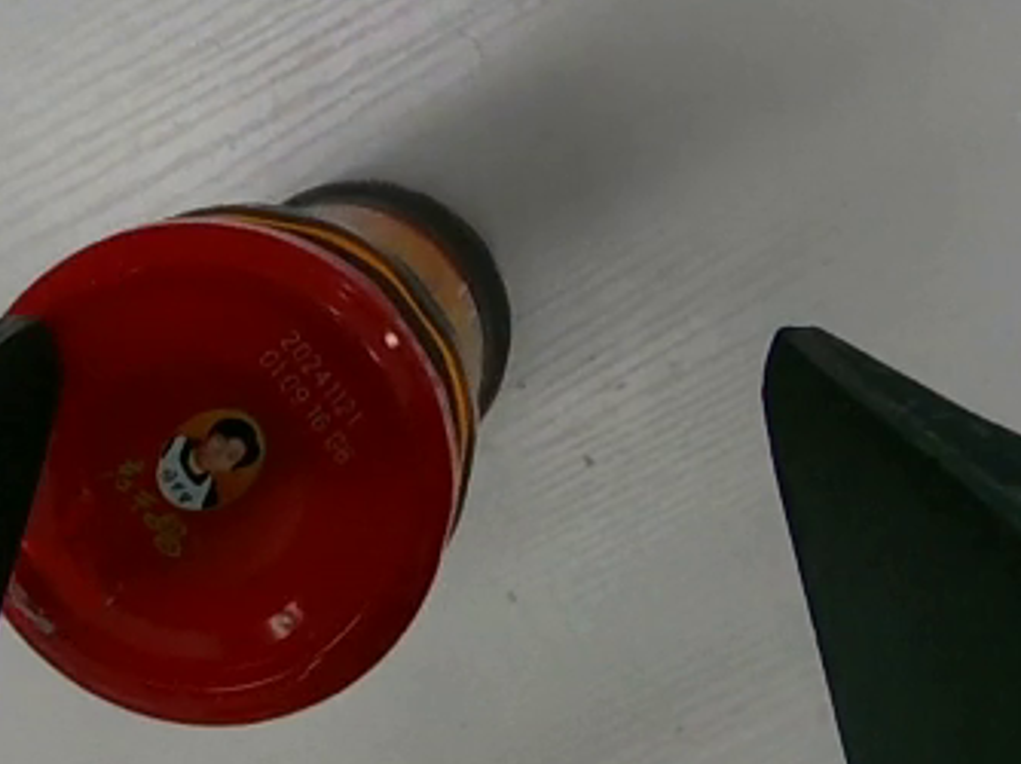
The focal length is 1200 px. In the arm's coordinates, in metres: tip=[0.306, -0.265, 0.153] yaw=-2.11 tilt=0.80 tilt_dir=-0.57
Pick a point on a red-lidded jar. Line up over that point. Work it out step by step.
Red-lidded jar: at (236, 505)
Going straight down, the gripper lands at: (411, 348)
Gap right in the picture ≈ -0.021 m
Gap up in the picture ≈ -0.019 m
Picture right, in the arm's axes = (cos(yaw), sin(yaw)) = (cos(-2.11), sin(-2.11)) = (-0.513, -0.858)
Picture up, in the arm's axes = (-sin(yaw), cos(yaw)) = (0.858, -0.513)
Move = gap right × picture right + gap up × picture up = -0.021 × (-0.513, -0.858) + (-0.019) × (0.858, -0.513) = (-0.006, 0.028) m
Goal = tip + move = (0.306, -0.265) + (-0.006, 0.028) = (0.300, -0.237) m
Distance to move = √((-0.006)² + 0.028²) = 0.029 m
Lined up already (within 0.02 m)? 0.029 ≥ 0.02, so no
